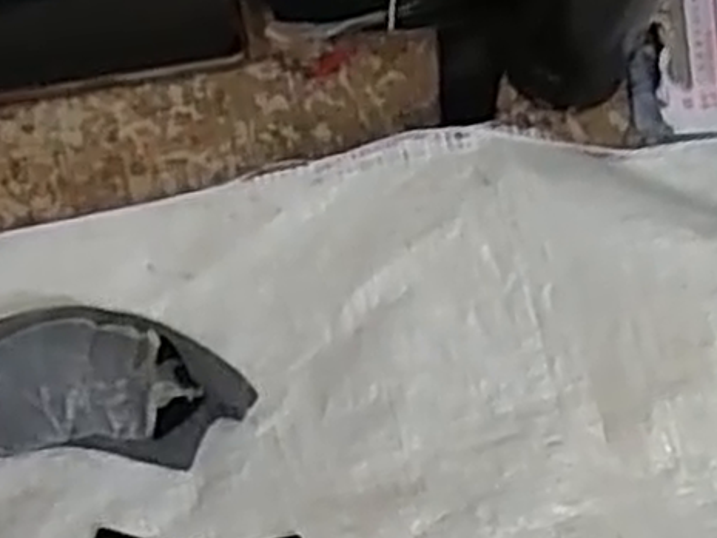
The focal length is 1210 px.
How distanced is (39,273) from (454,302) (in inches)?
7.55

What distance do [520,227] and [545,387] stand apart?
0.073m

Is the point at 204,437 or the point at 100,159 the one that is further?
the point at 100,159

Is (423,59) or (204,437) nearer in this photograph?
(204,437)

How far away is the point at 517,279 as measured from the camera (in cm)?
55.6

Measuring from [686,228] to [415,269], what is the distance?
12.3 centimetres

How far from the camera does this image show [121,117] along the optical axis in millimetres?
600

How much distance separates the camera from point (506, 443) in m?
0.546

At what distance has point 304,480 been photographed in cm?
53.7

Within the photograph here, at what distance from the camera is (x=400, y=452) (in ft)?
1.778

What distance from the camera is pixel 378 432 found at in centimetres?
54.5

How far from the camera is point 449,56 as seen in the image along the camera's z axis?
0.631m

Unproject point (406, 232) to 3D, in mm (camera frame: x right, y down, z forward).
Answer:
(22, -17, 562)

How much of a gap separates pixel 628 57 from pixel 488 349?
17.1cm

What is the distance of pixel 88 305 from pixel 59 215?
0.051m

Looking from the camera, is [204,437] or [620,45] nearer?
[204,437]

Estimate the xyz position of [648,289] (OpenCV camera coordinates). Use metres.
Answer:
(0.130, 0.009, 0.547)

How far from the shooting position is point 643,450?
0.547 metres

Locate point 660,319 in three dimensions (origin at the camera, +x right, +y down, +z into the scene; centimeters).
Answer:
(13.5, 2.3, 54.6)

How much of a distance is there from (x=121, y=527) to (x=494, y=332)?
185 millimetres

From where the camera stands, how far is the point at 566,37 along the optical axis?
0.567 meters
